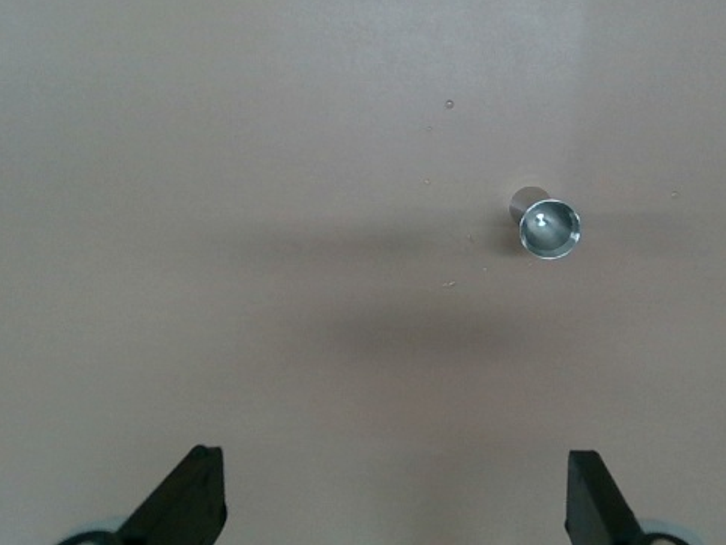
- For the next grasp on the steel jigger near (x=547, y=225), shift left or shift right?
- right
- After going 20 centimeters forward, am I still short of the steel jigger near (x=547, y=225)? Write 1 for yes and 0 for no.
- 1
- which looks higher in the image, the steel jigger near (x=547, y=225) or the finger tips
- the steel jigger near (x=547, y=225)
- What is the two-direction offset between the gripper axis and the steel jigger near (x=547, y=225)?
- right: 10.1 centimeters, up: 4.5 centimeters
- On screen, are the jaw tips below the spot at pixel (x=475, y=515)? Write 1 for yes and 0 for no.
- 0
